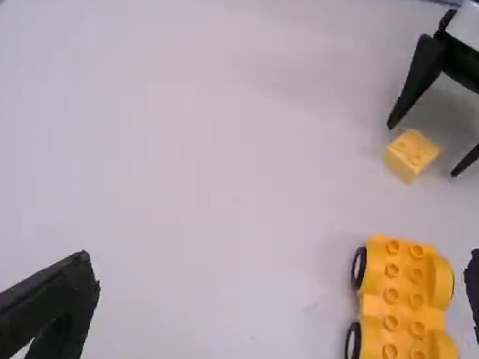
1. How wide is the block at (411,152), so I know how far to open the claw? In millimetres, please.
about 40 millimetres
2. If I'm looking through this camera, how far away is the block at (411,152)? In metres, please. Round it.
about 0.31 metres
